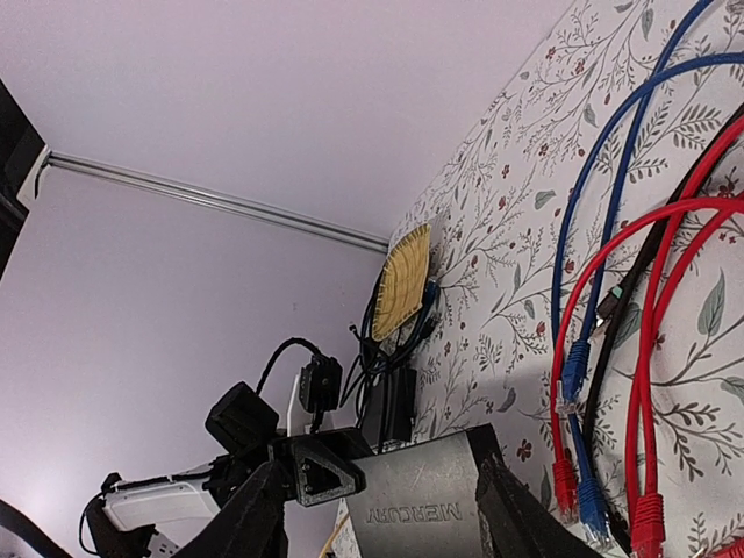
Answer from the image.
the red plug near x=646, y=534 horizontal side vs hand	right
